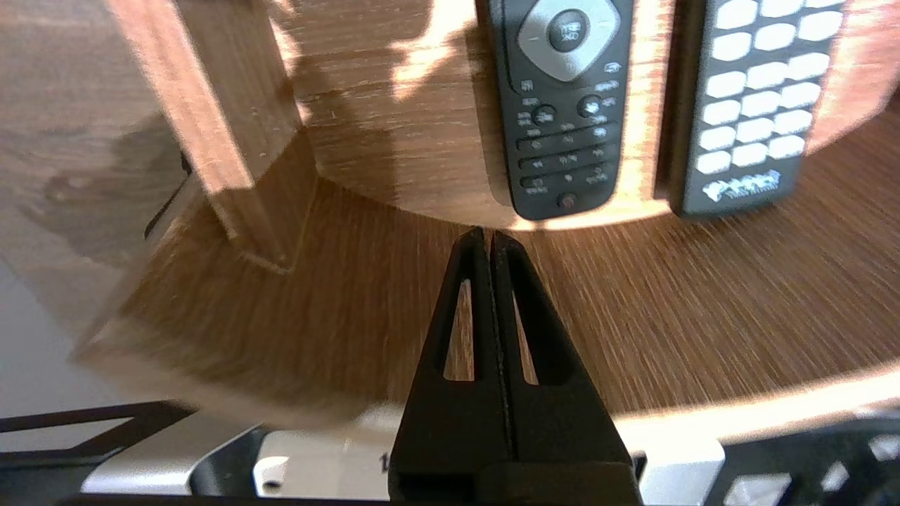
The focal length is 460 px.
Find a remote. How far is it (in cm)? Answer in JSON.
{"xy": [567, 139], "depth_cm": 17.3}
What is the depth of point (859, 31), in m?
0.174
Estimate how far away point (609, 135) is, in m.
0.174
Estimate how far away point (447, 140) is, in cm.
18.4
